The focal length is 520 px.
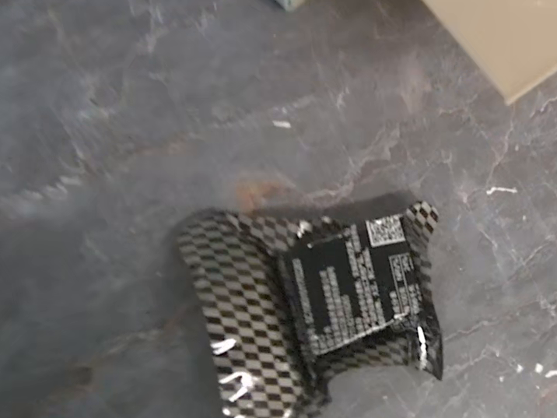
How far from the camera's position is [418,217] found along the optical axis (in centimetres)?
18.3

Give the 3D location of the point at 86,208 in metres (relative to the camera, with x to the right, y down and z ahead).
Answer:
(-0.051, 0.001, 0.173)

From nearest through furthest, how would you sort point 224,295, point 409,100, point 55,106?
point 224,295, point 55,106, point 409,100

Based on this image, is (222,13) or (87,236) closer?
(87,236)

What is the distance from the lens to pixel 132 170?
17.8 cm

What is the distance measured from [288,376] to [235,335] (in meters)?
0.02

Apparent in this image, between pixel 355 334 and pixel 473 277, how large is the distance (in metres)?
0.06

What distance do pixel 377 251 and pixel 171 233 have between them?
0.06 metres

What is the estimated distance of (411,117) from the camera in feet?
0.66

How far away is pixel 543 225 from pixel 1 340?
0.19 m

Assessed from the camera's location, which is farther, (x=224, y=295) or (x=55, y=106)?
(x=55, y=106)

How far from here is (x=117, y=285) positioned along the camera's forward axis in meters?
0.17

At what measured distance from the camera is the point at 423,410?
0.17 metres

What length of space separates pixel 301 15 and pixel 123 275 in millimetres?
105

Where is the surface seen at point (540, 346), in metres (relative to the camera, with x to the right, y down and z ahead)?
(0.104, 0.052, 0.189)

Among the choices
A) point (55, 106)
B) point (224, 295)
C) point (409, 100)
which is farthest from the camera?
point (409, 100)

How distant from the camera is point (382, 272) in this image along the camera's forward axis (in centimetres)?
16.6

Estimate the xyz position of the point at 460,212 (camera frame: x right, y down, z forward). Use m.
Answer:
(0.071, 0.001, 0.197)

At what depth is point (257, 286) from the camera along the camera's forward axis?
161 millimetres

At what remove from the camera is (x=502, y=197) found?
0.20 m

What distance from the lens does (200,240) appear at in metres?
0.17

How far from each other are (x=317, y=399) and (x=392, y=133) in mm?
96

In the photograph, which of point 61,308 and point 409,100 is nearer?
point 61,308
